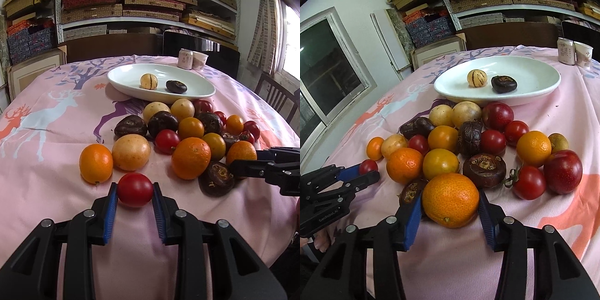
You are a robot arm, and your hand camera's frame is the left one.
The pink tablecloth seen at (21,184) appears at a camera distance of 4 in.
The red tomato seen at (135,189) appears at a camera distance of 4 in.
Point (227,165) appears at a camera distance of 6 in.
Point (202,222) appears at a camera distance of 3 in.
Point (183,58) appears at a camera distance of 20 in.
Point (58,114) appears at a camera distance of 9 in.
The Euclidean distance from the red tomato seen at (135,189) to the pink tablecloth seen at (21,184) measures 5 in.
